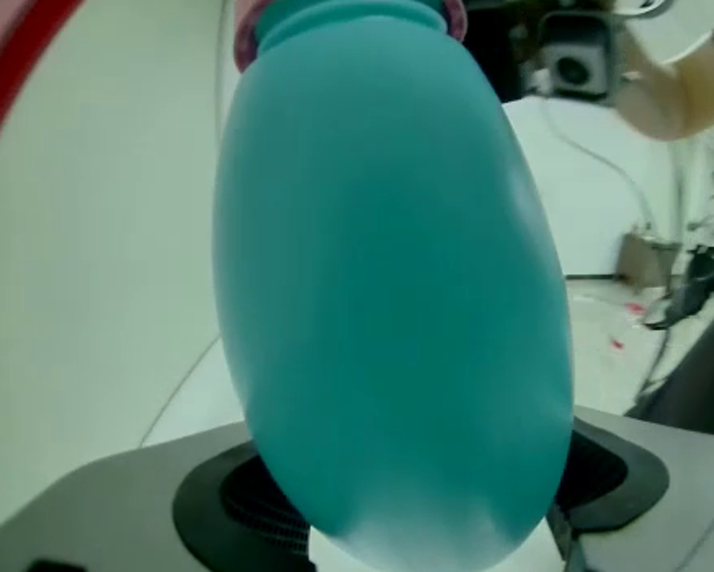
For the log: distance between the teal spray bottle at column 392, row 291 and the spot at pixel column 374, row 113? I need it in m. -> 0.038 meters
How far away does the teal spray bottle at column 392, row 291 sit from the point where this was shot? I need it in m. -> 0.047 meters
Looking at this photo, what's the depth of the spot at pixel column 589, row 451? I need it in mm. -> 45 millimeters
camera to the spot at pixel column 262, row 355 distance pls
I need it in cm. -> 6.0 centimeters
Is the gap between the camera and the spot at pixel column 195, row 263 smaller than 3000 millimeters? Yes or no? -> yes
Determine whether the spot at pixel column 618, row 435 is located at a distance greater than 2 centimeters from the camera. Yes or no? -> yes
